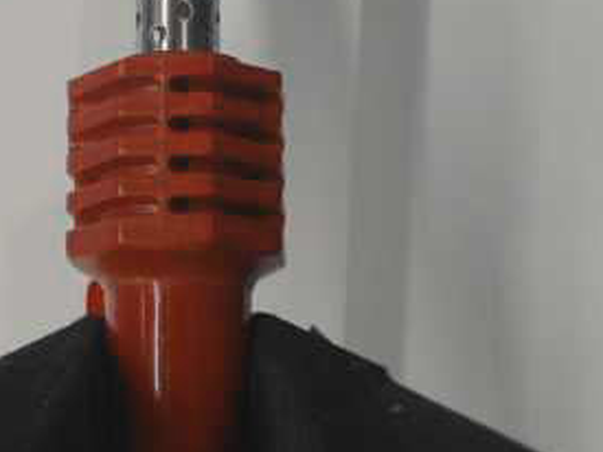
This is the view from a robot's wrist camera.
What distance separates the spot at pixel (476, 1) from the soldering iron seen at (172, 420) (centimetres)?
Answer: 10.5 centimetres
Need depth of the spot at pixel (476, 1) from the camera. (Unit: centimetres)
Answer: 22.7 centimetres
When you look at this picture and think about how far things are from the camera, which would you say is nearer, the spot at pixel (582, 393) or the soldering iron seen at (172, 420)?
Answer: the soldering iron seen at (172, 420)
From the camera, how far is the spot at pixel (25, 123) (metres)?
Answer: 0.215 metres
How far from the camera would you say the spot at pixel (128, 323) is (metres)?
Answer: 0.150 metres
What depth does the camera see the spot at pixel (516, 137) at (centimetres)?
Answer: 22.8 centimetres
